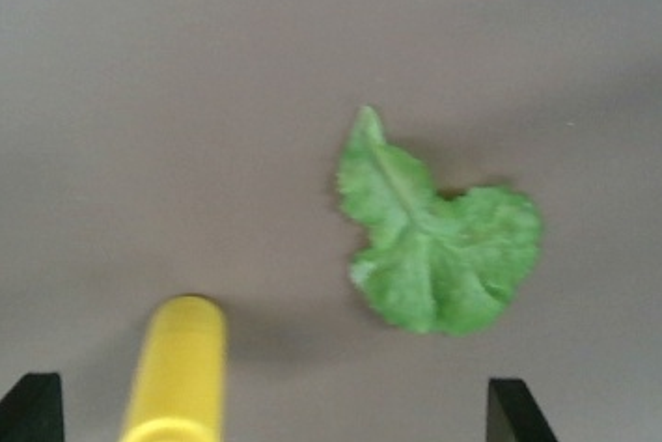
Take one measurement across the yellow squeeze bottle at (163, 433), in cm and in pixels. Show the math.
True size ≈ 4.7 cm
Edges: (123, 431), (220, 437)
Size in pixels = √((220 − 123)² + (437 − 431)²) = 97 px
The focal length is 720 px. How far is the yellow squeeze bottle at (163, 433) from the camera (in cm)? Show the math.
Distance from the camera = focal length × true size ÷ size in pixels = 720 × 4.7 ÷ 97 = 34.9 cm
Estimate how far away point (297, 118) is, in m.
0.45
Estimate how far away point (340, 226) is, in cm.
46.9
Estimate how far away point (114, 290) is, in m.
0.46
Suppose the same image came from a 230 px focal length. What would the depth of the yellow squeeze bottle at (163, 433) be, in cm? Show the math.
Distance from the camera = focal length × true size ÷ size in pixels = 230 × 4.7 ÷ 97 = 11.1 cm
